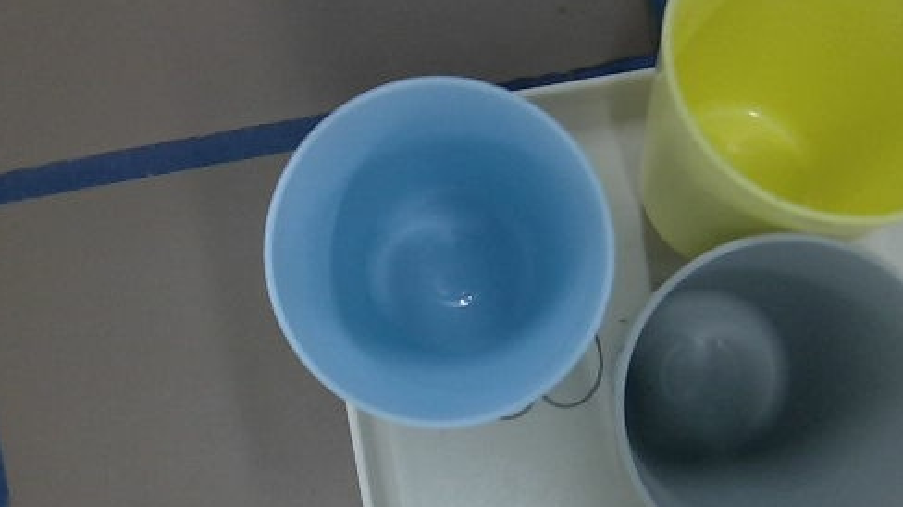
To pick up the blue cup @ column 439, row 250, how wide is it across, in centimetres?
7.5 cm

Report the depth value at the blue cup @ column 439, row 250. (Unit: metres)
0.263 m

